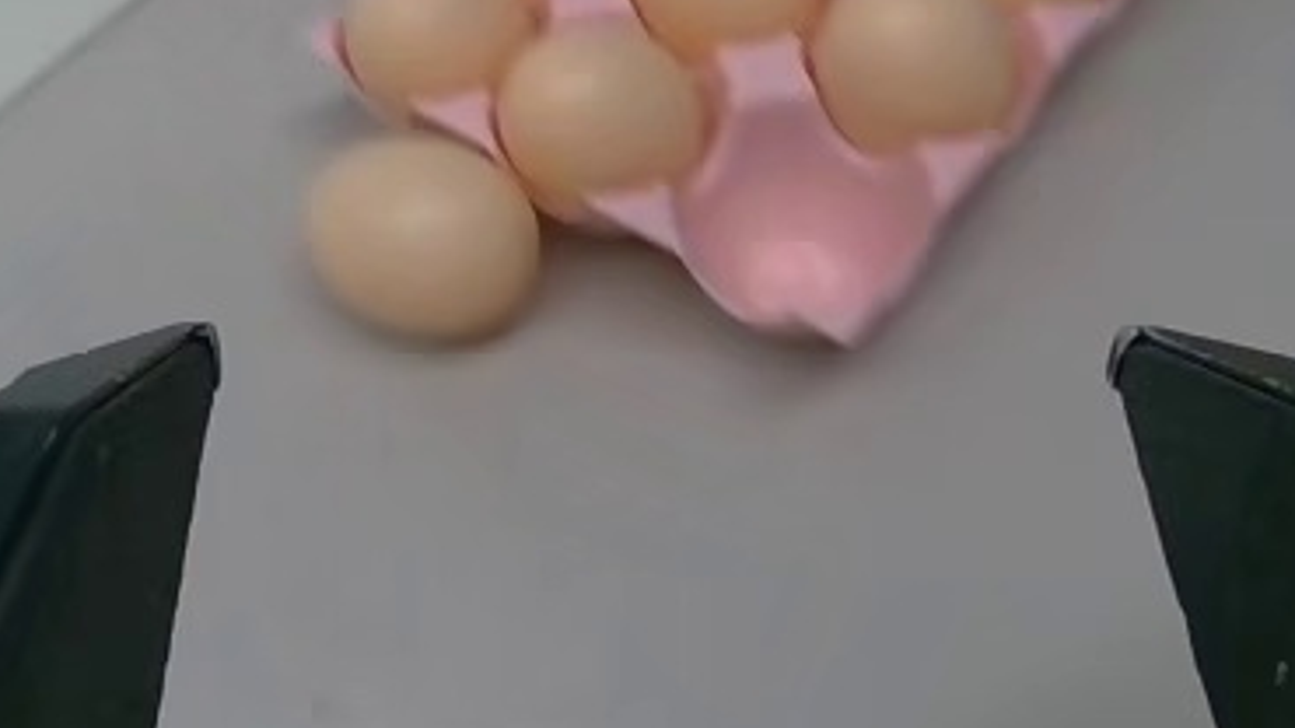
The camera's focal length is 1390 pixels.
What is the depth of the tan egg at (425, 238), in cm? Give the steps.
Actual span ≈ 4.4 cm
Opposite edges: (306, 238), (537, 238)
Span in pixels = 537 - 306 = 231 px
Depth = focal length · actual span / span in pixels = 1390 · 4.4 / 231 = 26.5 cm
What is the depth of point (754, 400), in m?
0.263
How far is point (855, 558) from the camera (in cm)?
23.8
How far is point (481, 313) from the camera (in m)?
0.263
